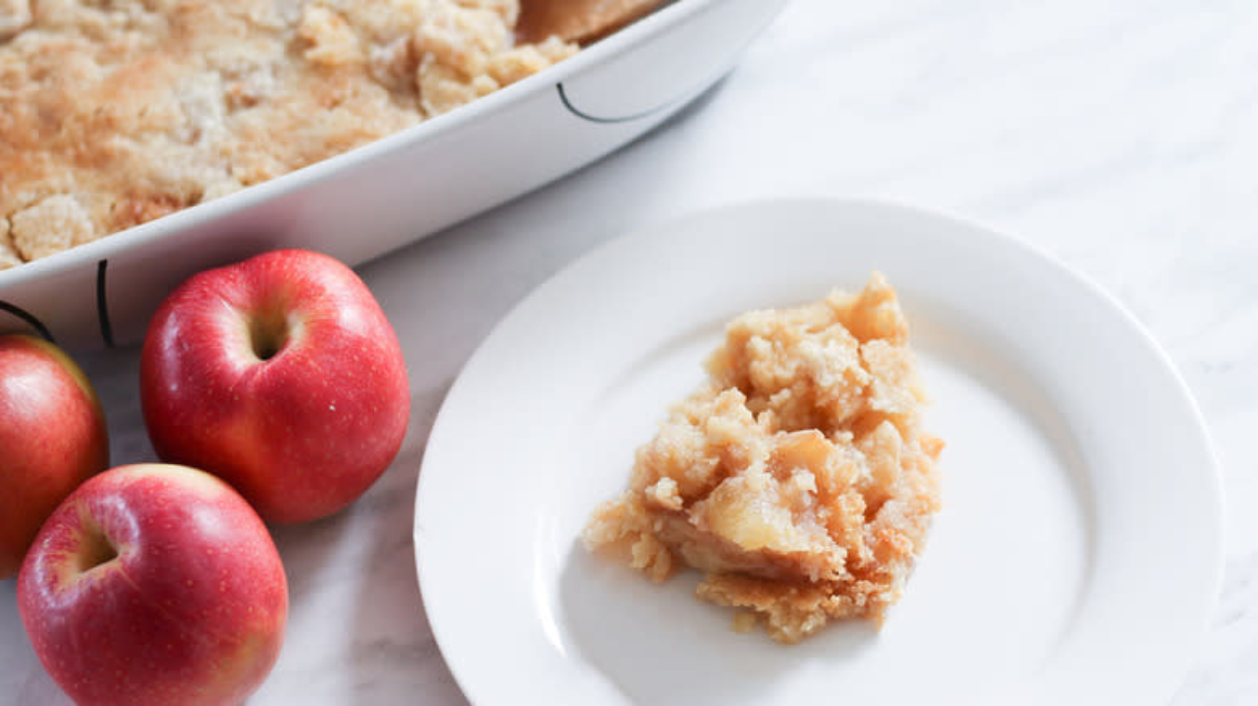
distance camera the apple dump cake at (789, 469)
17.6in
Compute the depth of the point at (113, 498) in camera coordinates.
16.9in
Length of the straight line joining the apple dump cake at (789, 469) and the red apple at (276, 382)?
5.2in
